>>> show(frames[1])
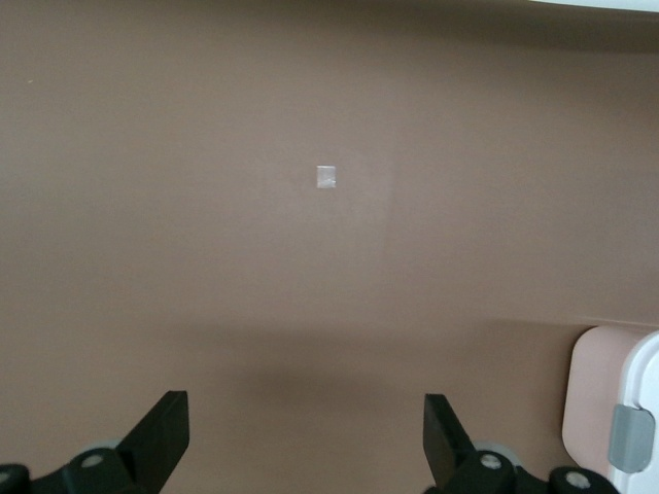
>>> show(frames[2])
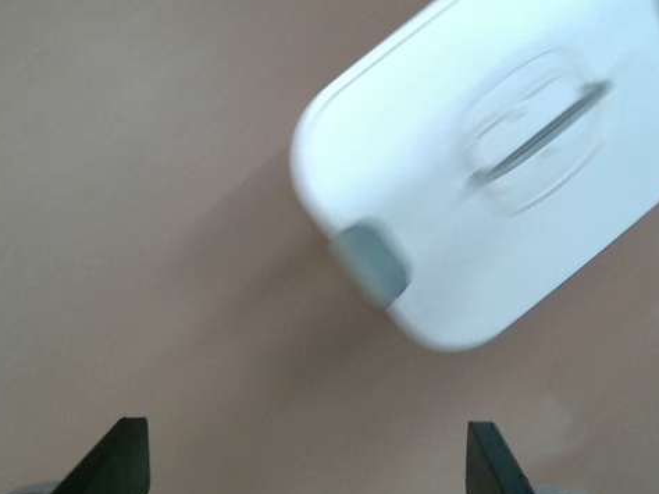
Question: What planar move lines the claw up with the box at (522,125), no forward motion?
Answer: Right: 5.7 in and up: 4.6 in.

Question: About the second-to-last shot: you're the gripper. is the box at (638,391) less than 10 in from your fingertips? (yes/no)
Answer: No.

